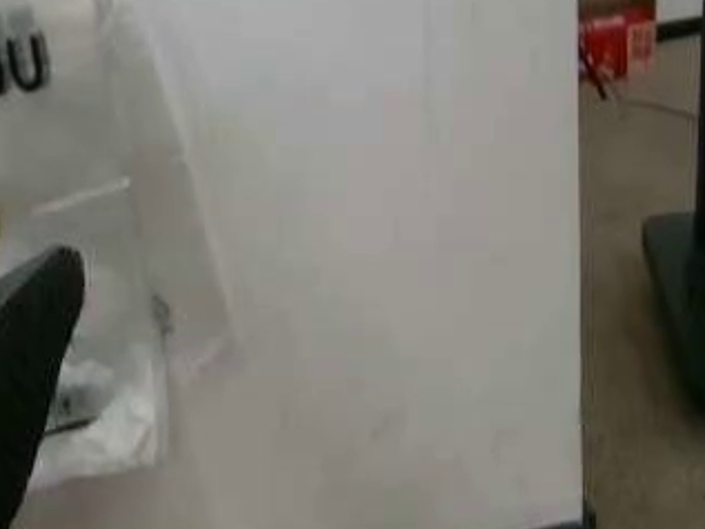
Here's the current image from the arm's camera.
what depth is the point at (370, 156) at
57.7 cm.
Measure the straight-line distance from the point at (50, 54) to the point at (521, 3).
35.4 cm.
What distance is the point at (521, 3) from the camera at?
56.9 cm.
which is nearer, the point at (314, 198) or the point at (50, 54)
The point at (50, 54).
